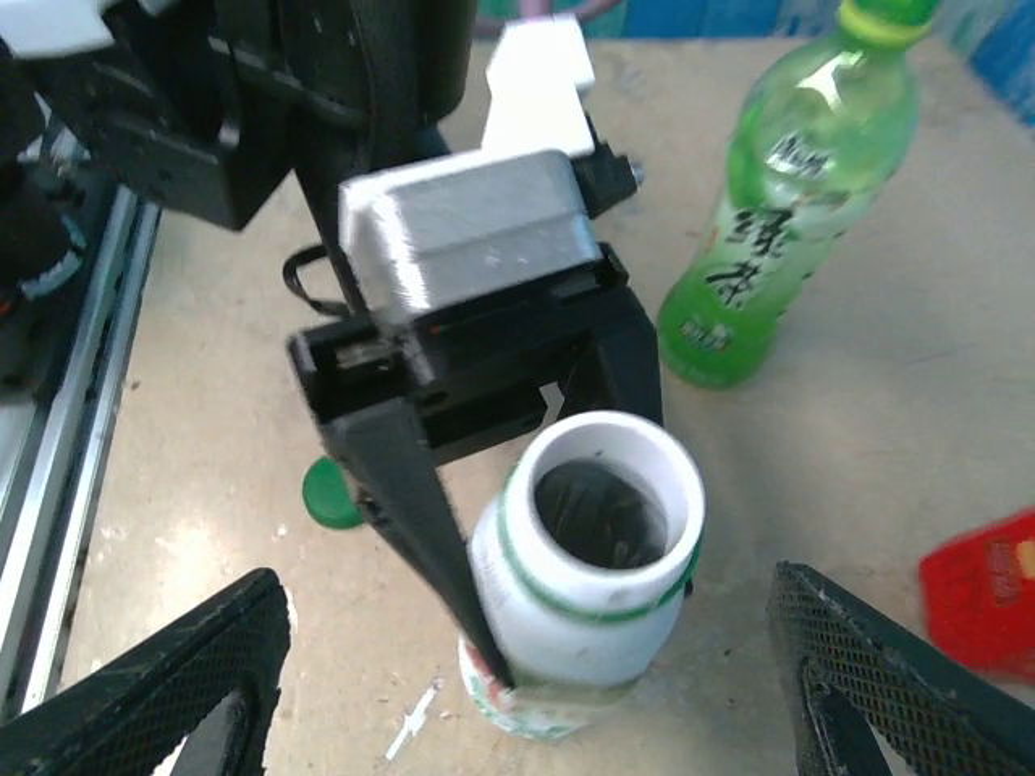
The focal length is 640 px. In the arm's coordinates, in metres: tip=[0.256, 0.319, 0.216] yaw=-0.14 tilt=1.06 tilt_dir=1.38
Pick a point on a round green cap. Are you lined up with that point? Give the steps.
Round green cap: pixel (332, 508)
Spot straight below the gripper: (508, 665)
Error right in the picture ≈ -0.080 m
Error up in the picture ≈ 0.095 m
Picture right, in the arm's axes = (cos(yaw), sin(yaw)) = (cos(-0.14), sin(-0.14)) = (0.990, -0.140)
Picture up, in the arm's axes = (-sin(yaw), cos(yaw)) = (0.140, 0.990)
Move = error right × picture right + error up × picture up = -0.080 × (0.990, -0.140) + 0.095 × (0.140, 0.990) = (-0.066, 0.105) m
New position = tip + move = (0.256, 0.319) + (-0.066, 0.105) = (0.190, 0.424) m
Distance to move = √((-0.066)² + 0.105²) = 0.124 m
Lined up (within 0.02 m)? 0.124 ≥ 0.02, so no
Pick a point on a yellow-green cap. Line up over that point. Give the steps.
Yellow-green cap: pixel (893, 28)
Spot straight below the gripper: (508, 665)
Error right in the picture ≈ 0.128 m
Error up in the picture ≈ 0.193 m
Picture right, in the arm's axes = (cos(yaw), sin(yaw)) = (cos(-0.14), sin(-0.14)) = (0.990, -0.140)
Picture up, in the arm's axes = (-sin(yaw), cos(yaw)) = (0.140, 0.990)
Move = error right × picture right + error up × picture up = 0.128 × (0.990, -0.140) + 0.193 × (0.140, 0.990) = (0.154, 0.173) m
New position = tip + move = (0.256, 0.319) + (0.154, 0.173) = (0.410, 0.492) m
Distance to move = √(0.154² + 0.173²) = 0.232 m
Lined up already (within 0.02 m)? 0.232 ≥ 0.02, so no
